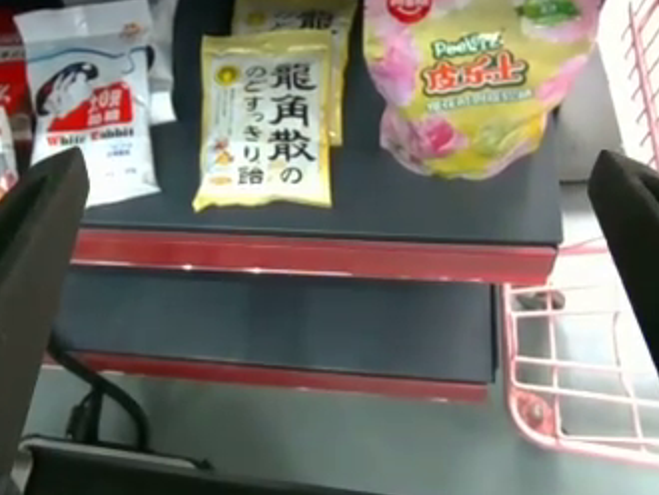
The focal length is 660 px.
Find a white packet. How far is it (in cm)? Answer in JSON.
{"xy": [84, 40], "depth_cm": 66.7}
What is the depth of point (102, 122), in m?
0.641
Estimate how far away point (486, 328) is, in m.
0.963
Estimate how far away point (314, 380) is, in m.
0.965
